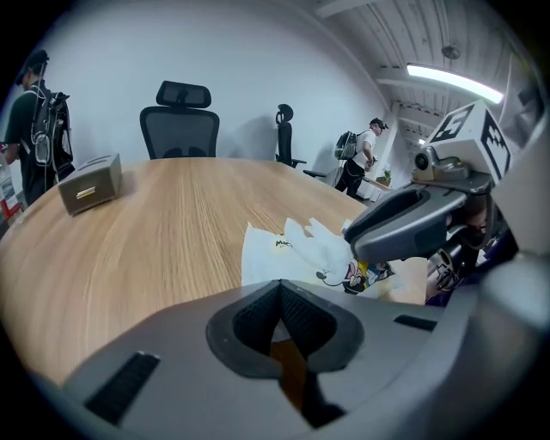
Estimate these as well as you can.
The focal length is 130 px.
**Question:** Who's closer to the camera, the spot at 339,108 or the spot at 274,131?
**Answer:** the spot at 274,131

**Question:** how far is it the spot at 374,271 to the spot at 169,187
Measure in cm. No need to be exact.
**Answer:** approximately 38 cm

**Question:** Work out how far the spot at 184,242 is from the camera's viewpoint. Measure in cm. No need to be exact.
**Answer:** approximately 14 cm

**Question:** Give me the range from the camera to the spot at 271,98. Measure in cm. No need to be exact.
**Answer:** approximately 113 cm

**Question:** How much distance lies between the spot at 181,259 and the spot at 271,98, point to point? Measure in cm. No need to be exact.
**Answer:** approximately 170 cm

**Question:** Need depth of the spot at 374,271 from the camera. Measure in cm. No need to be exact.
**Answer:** approximately 11 cm

